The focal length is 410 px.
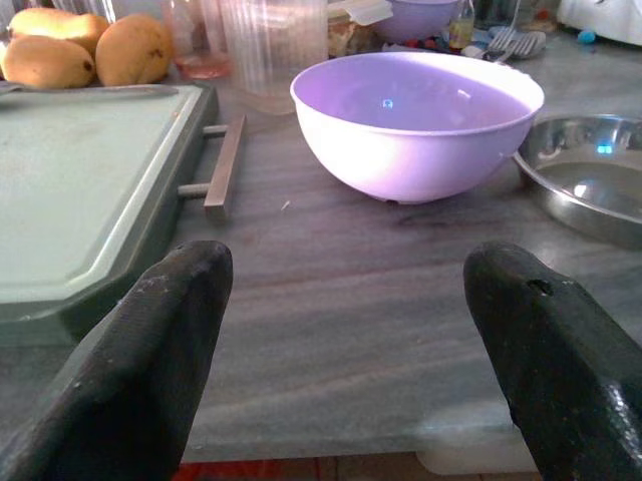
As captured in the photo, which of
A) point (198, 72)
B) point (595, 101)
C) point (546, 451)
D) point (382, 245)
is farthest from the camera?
point (198, 72)

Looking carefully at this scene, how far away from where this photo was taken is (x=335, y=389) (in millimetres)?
146

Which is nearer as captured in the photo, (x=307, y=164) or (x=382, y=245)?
(x=382, y=245)

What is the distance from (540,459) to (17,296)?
17.6cm

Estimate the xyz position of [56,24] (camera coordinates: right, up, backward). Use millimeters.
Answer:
(-275, 221, -417)

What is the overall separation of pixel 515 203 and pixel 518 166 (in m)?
0.021

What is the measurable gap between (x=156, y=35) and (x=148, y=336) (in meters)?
0.454

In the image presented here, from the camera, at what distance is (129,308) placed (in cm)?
6.6

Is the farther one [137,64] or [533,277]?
[137,64]

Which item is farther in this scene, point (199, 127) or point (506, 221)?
point (199, 127)

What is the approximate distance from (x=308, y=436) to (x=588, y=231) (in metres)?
0.175

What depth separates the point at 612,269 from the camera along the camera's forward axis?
19.2 centimetres

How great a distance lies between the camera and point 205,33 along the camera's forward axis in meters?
0.433

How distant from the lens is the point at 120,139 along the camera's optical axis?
0.876 feet

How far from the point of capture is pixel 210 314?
0.085 meters

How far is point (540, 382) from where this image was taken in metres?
0.068

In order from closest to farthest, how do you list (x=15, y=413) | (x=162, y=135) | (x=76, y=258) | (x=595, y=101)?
(x=15, y=413) < (x=76, y=258) < (x=162, y=135) < (x=595, y=101)

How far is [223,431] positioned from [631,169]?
0.266m

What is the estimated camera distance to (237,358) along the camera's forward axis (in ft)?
0.511

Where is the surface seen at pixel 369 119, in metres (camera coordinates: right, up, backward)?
(0.032, 0.079, -0.271)

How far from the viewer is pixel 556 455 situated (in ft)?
0.213

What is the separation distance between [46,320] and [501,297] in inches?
6.21

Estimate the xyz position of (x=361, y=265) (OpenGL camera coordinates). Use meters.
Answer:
(0.019, -0.013, -0.196)
